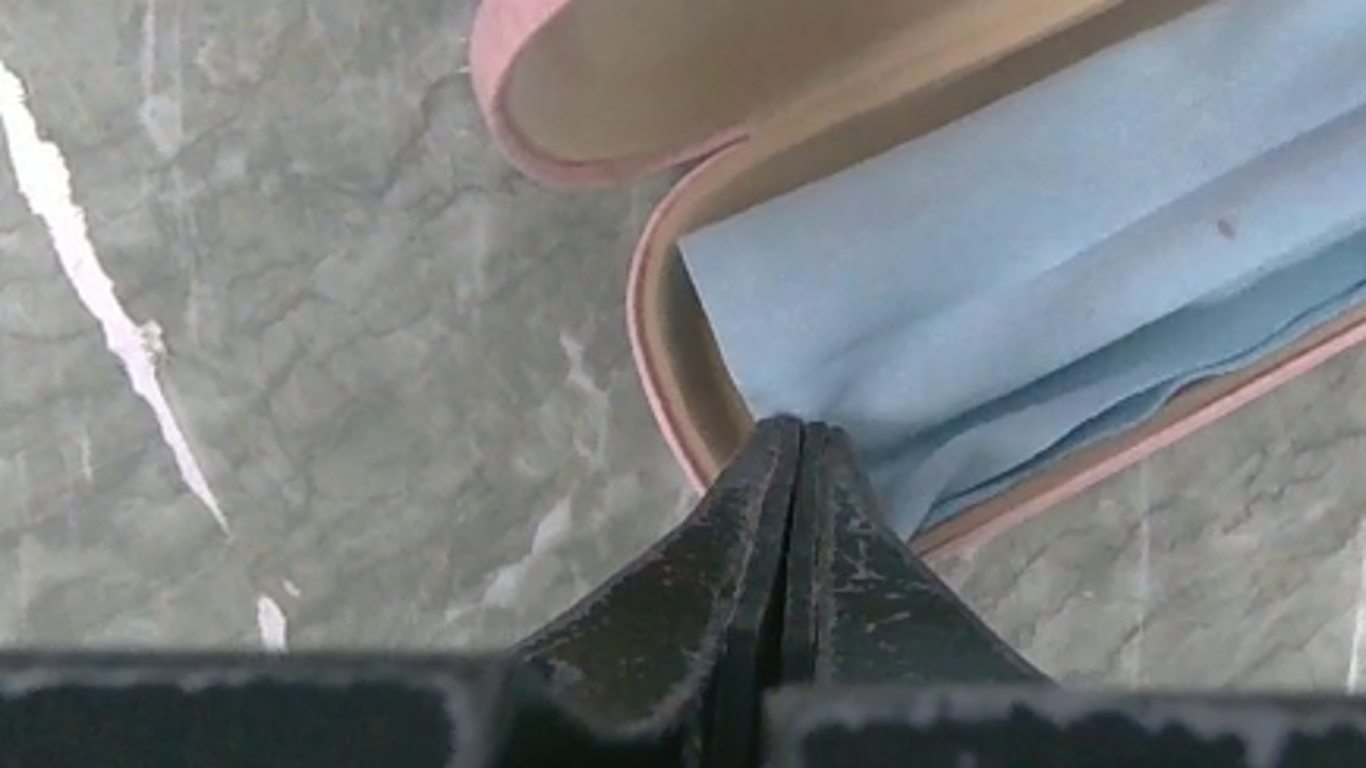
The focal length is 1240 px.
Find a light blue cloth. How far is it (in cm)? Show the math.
Position in the image: (996, 294)
Edge pixels: (1187, 18), (1311, 328)
Apparent span = √((1311 − 1187)² + (328 − 18)²) = 334 px
True span ≈ 4.3 cm
Depth = focal length × true span ÷ apparent span = 1240 × 4.3 ÷ 334 = 16.0 cm
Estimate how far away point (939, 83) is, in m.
0.163
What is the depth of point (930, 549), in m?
0.155
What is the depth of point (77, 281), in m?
0.162
